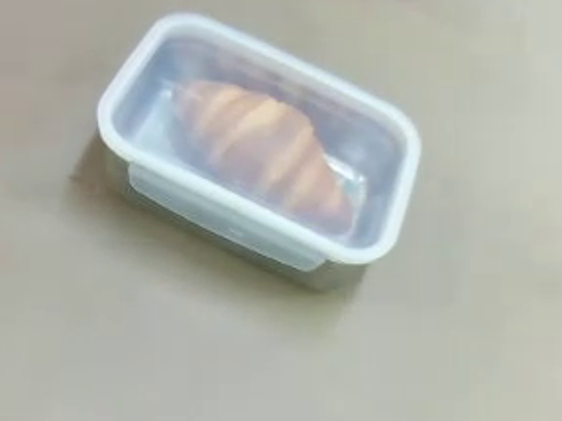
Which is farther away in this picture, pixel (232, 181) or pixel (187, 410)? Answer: pixel (232, 181)
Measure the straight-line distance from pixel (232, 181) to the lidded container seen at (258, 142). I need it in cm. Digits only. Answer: 4.0
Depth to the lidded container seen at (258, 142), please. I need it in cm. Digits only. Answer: 48.2
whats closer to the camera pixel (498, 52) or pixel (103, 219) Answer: pixel (103, 219)
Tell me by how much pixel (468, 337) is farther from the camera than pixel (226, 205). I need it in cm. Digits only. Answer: 6.2
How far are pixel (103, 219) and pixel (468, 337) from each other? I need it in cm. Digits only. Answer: 25.6
